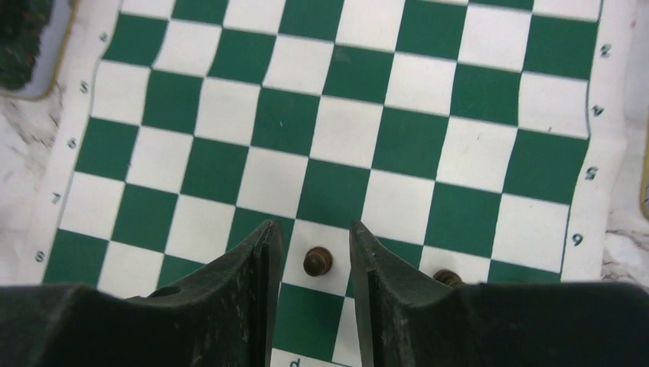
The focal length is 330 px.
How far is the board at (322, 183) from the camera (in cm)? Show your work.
Physical size ≈ 34.1 cm
Endpoints: (43, 183), (612, 183)
Size in the image = 612 − 43 = 569 px
Distance = focal length × physical size ÷ size in the image = 330 × 34.1 ÷ 569 = 19.8 cm
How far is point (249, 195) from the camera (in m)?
0.198
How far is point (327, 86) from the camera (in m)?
0.200
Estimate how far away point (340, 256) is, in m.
0.189
